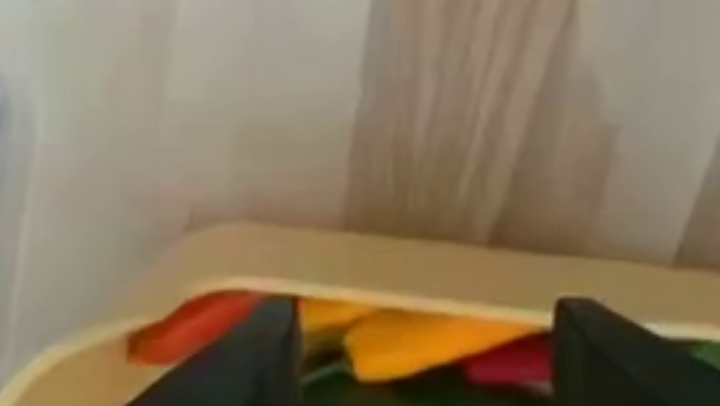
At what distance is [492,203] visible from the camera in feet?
0.737

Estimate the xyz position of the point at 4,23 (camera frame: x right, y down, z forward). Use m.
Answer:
(-0.084, -0.042, 0.208)

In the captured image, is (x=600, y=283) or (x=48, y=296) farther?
(x=48, y=296)

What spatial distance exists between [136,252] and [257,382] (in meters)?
0.156

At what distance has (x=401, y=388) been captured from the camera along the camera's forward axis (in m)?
0.220

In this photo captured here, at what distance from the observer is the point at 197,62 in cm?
21.1

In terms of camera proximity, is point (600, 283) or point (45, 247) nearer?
point (600, 283)

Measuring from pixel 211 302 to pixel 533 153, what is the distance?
0.281 ft

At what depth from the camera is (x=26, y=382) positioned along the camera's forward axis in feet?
0.495

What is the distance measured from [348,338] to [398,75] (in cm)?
6.3

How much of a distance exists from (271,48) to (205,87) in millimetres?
19

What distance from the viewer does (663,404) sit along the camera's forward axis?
0.077 meters

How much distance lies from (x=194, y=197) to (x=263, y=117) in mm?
28

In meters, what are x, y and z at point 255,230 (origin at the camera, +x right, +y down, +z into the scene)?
(-0.026, 0.007, 0.218)

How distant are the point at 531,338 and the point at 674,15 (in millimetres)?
84

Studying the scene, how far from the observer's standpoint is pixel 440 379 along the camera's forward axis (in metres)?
0.225

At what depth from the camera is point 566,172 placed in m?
0.221

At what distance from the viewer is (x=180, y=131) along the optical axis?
0.715ft

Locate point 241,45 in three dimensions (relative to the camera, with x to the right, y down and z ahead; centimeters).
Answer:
(-2.8, -3.7, 21.0)

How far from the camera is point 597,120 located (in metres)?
0.216
